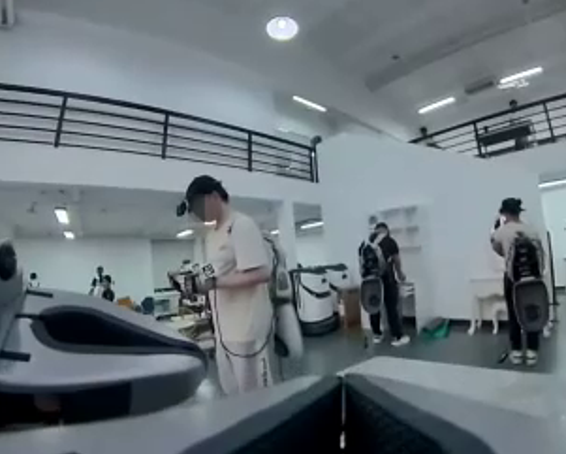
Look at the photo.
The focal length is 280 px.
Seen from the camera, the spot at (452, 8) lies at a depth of 386.5 centimetres.
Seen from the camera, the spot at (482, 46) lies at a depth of 451.1 centimetres.
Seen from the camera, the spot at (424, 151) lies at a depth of 384.5 centimetres.
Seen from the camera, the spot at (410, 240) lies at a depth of 394.6 centimetres.
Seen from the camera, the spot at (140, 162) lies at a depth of 370.3 centimetres.
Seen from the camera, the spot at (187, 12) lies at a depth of 422.9 centimetres.
